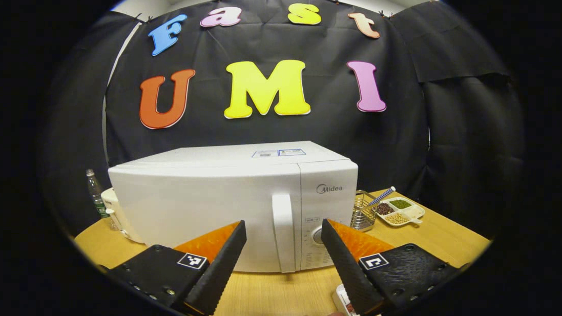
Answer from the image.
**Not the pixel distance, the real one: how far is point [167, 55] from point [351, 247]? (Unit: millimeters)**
The 3D distance between point [167, 55] and point [351, 247] comes to 989 mm.

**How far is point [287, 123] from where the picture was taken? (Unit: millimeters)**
The estimated depth of point [287, 123] from the camera is 605 mm.

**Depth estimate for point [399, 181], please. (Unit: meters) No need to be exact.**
Point [399, 181] appears at a camera distance of 0.67 m.

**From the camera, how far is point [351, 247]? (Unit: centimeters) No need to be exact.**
Measured from the camera, point [351, 247] is 9 cm away.

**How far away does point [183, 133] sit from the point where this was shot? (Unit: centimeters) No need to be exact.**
Along the camera's viewing axis, point [183, 133] is 57 cm out.

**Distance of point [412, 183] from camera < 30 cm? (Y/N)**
N

